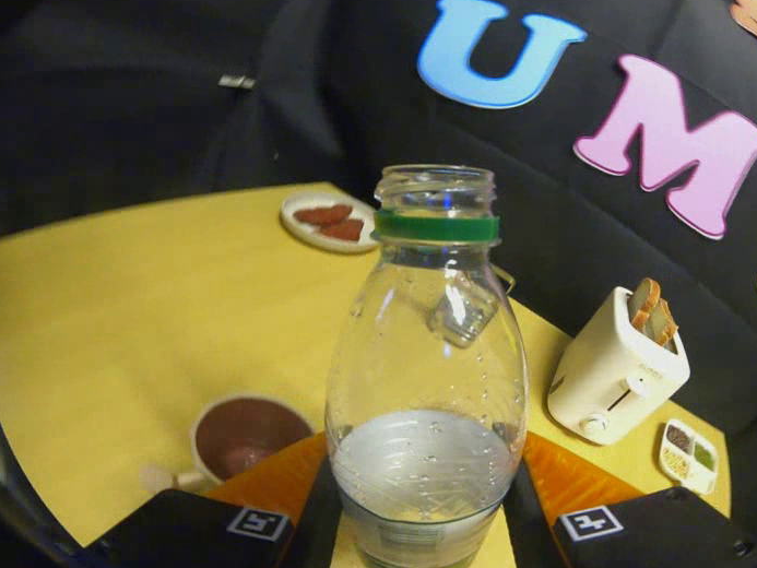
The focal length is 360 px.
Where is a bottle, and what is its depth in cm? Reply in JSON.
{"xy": [425, 385], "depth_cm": 8.8}
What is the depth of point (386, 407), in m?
0.089
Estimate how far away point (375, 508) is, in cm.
8.9
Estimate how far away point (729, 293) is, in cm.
52.3
